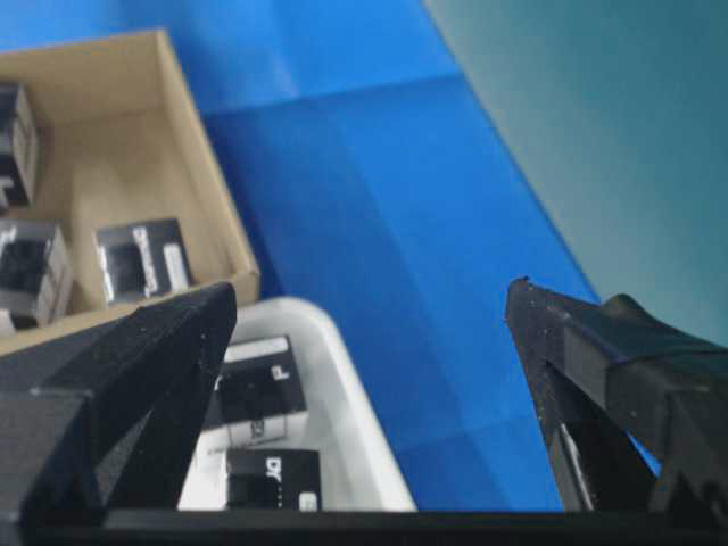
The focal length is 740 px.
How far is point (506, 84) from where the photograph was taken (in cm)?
59.3

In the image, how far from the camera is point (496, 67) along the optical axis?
0.600m

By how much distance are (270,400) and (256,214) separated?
0.553 feet

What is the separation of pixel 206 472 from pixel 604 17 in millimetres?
383

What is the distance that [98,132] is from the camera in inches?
20.56

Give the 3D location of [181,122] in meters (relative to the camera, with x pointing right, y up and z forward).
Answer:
(-0.120, 0.109, 0.501)

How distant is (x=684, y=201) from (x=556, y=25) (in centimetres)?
16.5

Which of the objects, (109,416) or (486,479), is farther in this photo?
(486,479)

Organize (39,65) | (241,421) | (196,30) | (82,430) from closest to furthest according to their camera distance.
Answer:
(82,430) < (241,421) < (39,65) < (196,30)

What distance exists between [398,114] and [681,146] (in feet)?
0.710

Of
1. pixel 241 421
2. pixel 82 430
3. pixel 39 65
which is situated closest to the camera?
pixel 82 430

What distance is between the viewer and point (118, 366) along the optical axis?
0.324ft

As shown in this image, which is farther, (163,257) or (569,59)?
(569,59)

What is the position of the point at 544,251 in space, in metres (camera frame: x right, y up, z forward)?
(0.133, 0.023, 0.532)

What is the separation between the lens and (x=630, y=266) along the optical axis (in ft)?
1.655

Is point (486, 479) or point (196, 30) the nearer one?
point (486, 479)

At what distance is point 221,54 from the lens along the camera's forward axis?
586 mm

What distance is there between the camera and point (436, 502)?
16.49 inches

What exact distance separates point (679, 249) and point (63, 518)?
452 mm

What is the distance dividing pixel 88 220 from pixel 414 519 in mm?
451

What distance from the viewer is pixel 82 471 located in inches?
3.49

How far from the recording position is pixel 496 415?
0.455 meters

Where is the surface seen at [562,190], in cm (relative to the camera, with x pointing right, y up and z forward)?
(15.2, 7.0, 55.3)
